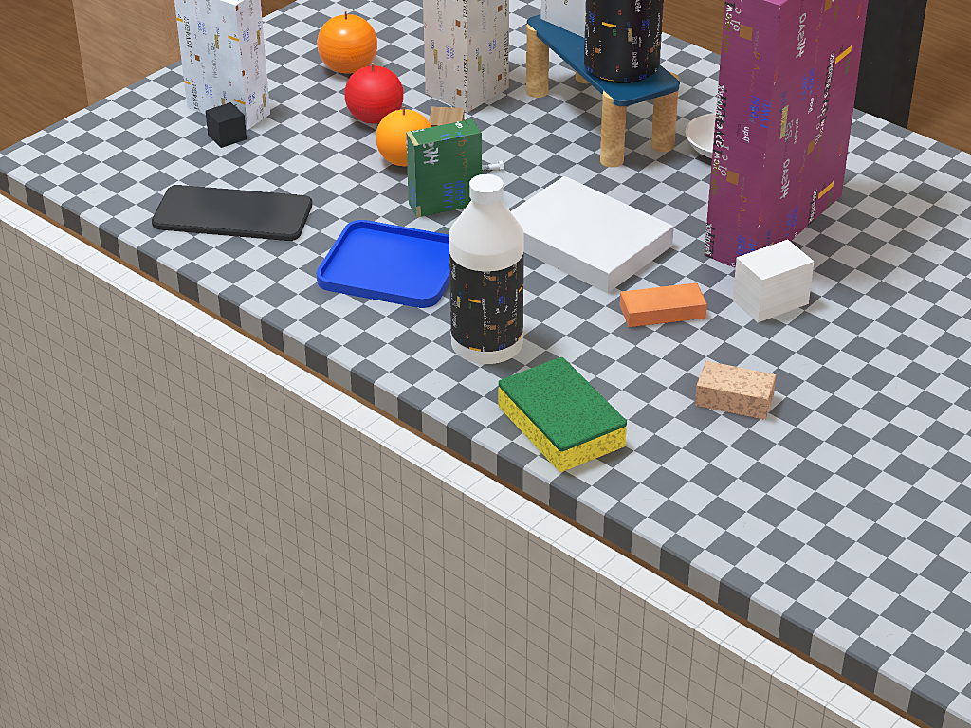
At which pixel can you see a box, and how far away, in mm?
(590, 233), 1927 mm

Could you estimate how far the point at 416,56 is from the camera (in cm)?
226.0

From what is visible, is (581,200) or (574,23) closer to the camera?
(581,200)

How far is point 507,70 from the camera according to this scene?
2.19m

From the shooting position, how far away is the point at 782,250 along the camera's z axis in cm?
185.8

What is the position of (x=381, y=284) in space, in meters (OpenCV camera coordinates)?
(-0.104, -0.079, 1.899)

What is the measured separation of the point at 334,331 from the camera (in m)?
1.85

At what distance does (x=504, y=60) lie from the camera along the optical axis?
85.51 inches

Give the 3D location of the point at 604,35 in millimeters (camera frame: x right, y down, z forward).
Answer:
(125, -346, 2004)

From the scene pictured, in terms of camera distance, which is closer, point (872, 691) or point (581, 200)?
point (872, 691)

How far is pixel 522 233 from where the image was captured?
5.734ft

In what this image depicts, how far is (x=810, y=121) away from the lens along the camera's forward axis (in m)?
1.88

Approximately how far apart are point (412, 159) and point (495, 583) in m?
0.89

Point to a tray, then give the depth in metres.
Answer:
(388, 263), 1.927 metres

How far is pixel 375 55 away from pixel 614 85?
1.081ft

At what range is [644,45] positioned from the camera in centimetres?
201.0

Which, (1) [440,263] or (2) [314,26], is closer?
(1) [440,263]

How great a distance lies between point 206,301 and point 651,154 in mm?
522

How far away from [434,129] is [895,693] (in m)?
0.78
